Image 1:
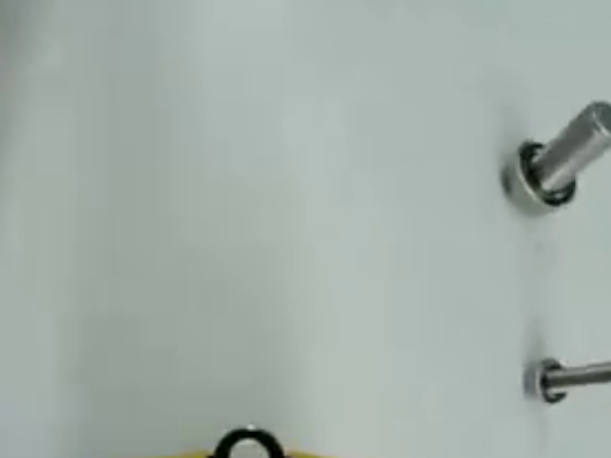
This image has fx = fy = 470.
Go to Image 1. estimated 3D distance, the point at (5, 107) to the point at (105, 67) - 56 millimeters
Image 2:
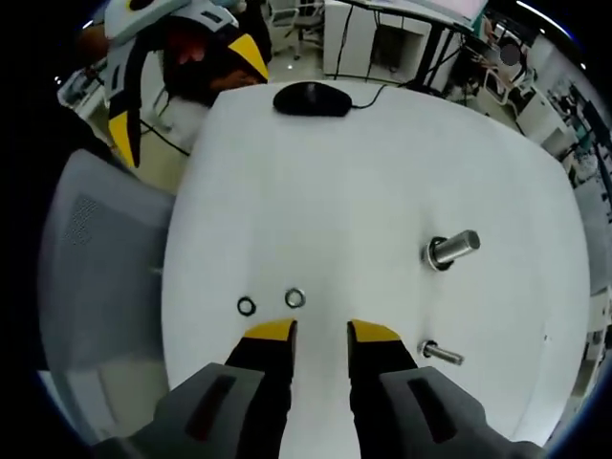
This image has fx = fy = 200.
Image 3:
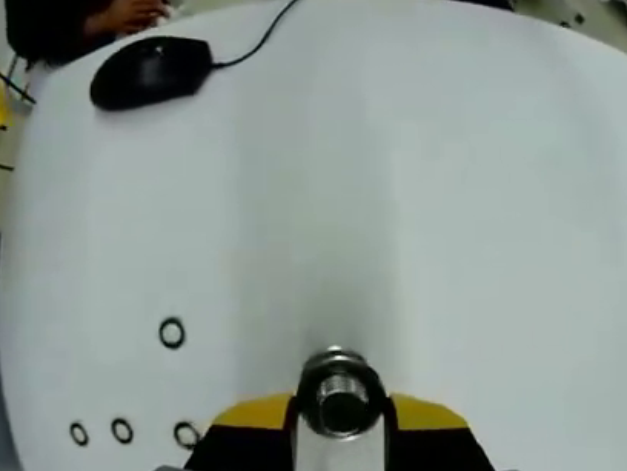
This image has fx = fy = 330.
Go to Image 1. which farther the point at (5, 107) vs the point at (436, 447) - the point at (5, 107)
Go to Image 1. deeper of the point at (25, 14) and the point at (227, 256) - the point at (25, 14)
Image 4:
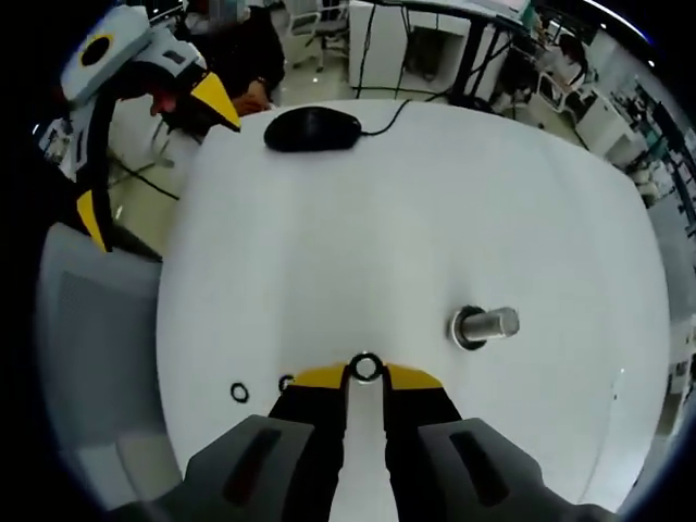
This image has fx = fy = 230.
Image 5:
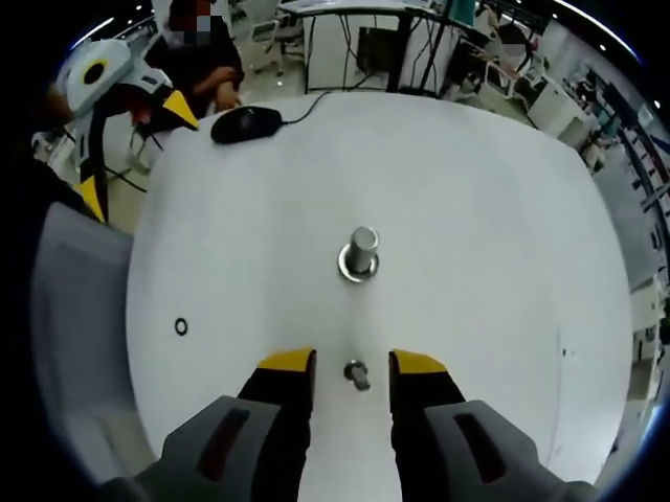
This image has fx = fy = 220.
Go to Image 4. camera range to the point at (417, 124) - 242 millimeters
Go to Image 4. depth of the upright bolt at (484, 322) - 125 millimeters
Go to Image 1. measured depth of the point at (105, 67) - 211 millimeters
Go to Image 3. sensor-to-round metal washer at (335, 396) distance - 102 millimeters
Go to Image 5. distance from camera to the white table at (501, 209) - 244 millimeters
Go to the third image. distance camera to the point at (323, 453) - 150 millimeters
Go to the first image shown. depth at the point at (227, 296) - 180 millimeters
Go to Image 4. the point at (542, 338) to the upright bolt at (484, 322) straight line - 114 millimeters
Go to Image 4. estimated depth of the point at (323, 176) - 215 millimeters
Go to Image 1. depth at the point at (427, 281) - 193 millimeters
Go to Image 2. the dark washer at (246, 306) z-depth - 173 millimeters
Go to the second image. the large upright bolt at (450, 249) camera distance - 141 millimeters
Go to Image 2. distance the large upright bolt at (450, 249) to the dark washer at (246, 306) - 188 millimeters
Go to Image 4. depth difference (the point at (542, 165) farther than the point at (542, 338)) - 68 millimeters
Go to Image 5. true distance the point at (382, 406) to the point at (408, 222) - 186 millimeters
